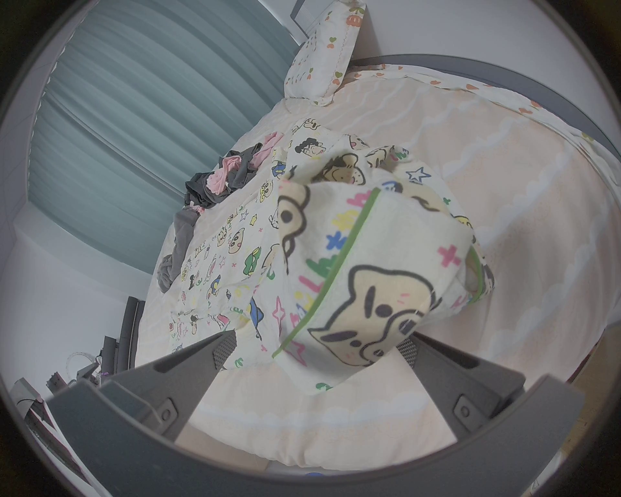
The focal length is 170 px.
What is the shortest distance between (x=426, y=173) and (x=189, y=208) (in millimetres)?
854

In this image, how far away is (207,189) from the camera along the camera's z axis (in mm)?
481

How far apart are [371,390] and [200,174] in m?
0.739

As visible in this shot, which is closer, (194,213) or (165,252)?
(194,213)

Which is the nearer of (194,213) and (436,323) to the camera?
(436,323)

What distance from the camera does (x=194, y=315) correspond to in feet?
0.876

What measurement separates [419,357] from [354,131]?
325mm

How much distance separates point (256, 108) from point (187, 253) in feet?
4.256

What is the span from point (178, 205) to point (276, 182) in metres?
1.796

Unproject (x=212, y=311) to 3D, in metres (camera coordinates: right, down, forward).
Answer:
(-0.153, 0.098, 0.232)

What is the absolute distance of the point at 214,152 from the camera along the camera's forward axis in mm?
1231

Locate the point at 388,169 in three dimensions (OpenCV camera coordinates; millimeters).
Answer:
(84, -85, 158)

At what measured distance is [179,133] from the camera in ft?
3.259

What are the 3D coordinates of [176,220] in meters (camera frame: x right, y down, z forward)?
(-0.540, -0.118, 0.564)

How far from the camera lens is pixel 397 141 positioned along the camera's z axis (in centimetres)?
18.4

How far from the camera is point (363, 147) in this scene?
0.626 ft

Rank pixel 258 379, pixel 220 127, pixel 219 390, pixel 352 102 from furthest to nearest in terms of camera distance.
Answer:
pixel 220 127 → pixel 352 102 → pixel 219 390 → pixel 258 379

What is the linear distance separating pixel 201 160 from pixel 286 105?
3.358 feet

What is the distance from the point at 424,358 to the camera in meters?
0.057

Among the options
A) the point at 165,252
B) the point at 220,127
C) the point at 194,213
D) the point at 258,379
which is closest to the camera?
the point at 258,379

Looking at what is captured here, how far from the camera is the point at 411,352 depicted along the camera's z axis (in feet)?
0.223

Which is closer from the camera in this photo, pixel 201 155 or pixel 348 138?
pixel 348 138

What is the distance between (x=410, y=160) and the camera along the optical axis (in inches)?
5.86
